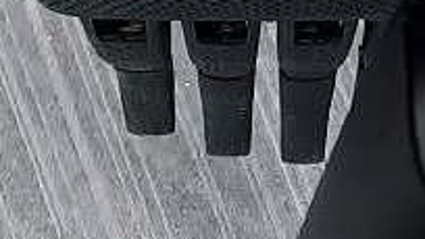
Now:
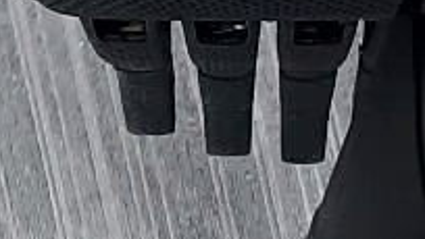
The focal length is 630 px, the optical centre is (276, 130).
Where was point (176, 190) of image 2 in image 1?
[156, 159]
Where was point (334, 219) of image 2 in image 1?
on the gripper
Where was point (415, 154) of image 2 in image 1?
on the gripper
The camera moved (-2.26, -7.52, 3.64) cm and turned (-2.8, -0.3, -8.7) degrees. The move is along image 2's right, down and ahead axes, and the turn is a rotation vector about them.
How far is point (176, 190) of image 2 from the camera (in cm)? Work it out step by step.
In image 1: (156, 159)
Lens distortion: small
Without the rotation = (156, 159) rotated by (2.8, 0.3, 8.7) degrees = (159, 110)
Parallax in y = 110 - 190 = -80 px
Pixels from centre = 110 - 130 = -20 px
Depth = (focal length * move down - pixels from centre * move ahead) / parallax = (630 * (-7.52) - (-20) * 3.64) / (-80) = (-4737.6 - (-72.8)) / (-80) = -4664.8 / (-80) = 58.3 cm
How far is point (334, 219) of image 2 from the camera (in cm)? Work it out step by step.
In image 1: it moves with the camera, so can't triangulate
Depth by eye ≈ 8.0 cm
